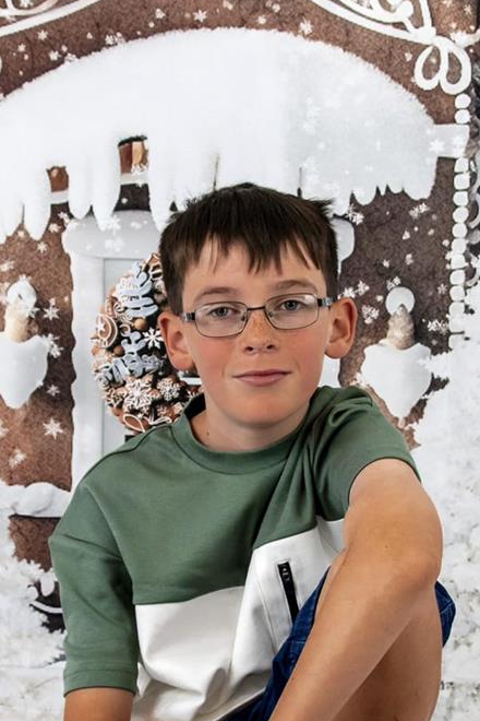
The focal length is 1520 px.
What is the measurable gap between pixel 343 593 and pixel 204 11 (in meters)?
1.16

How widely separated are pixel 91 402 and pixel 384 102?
26.6 inches

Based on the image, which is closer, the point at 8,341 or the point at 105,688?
the point at 105,688

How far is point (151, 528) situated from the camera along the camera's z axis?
1.89 meters

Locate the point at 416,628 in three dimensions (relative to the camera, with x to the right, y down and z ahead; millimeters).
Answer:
(203, 309, 1766)

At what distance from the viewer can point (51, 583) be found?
2516 mm

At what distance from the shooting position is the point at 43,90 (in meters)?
2.46

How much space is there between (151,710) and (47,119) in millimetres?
1014

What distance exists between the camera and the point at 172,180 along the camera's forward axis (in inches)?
96.0

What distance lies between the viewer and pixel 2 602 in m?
2.50

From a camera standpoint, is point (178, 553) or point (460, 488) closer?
point (178, 553)

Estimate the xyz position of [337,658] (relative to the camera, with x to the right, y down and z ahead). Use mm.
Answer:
(102, 311, 1592)

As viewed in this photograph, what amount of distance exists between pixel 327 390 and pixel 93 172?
2.23 feet

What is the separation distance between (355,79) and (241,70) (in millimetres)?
181

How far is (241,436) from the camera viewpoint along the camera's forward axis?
1.92 meters

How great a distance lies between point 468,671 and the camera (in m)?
2.50

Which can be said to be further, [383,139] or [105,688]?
[383,139]

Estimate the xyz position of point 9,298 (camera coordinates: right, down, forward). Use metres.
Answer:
(-0.38, -0.10, 2.48)

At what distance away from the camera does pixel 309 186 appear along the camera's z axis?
8.00 feet

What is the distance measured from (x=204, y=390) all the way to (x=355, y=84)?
723 millimetres

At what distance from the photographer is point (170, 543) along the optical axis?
1884 mm
